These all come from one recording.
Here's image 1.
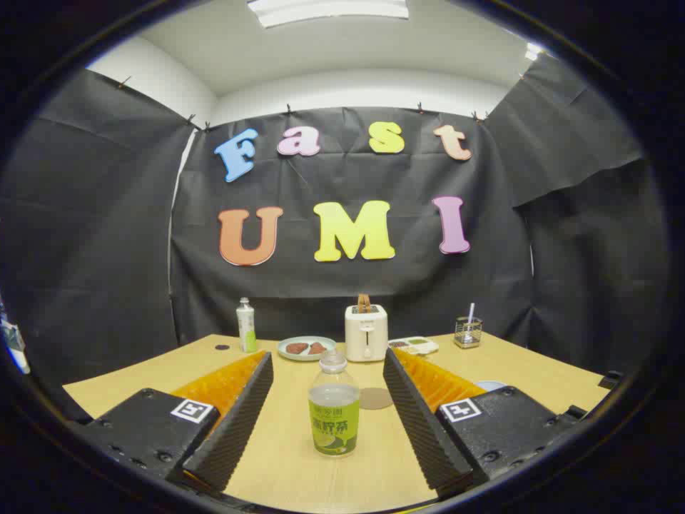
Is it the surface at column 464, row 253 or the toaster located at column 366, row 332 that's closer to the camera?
The toaster located at column 366, row 332.

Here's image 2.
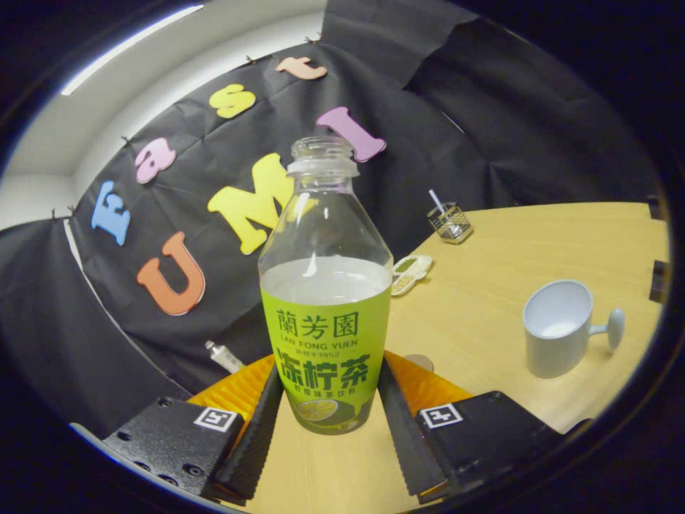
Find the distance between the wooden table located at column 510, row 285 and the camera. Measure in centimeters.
30.5 centimetres.

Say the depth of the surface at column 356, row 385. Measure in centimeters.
10.1 centimetres.

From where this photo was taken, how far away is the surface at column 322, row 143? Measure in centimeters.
9.5 centimetres.

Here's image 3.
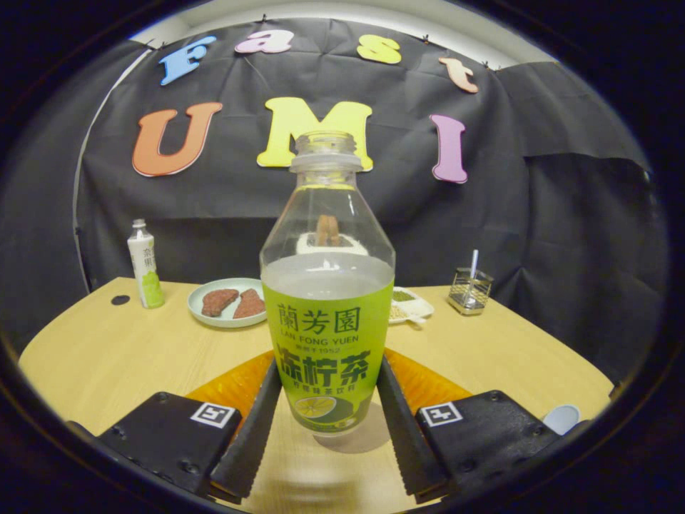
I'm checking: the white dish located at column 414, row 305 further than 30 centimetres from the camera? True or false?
True.

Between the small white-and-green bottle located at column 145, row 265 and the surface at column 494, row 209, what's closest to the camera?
The small white-and-green bottle located at column 145, row 265.

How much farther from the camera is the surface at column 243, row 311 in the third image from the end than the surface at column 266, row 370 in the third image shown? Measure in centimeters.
54.2 centimetres.

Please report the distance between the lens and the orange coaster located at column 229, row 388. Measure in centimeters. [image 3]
8.7 centimetres.

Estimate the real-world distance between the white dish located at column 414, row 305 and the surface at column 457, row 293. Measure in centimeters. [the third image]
13.1 centimetres.

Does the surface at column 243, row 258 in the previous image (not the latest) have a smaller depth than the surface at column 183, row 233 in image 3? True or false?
False.

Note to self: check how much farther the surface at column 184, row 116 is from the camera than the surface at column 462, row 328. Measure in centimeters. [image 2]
31.8 centimetres.

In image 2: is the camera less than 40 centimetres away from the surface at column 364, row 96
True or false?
False.

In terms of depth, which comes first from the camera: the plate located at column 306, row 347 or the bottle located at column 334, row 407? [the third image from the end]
The bottle.

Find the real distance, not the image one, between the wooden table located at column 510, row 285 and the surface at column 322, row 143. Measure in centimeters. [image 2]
37.7 centimetres.

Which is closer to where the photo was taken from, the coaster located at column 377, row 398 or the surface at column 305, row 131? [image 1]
The coaster located at column 377, row 398.

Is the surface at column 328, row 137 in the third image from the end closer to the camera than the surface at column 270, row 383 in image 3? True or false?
False.

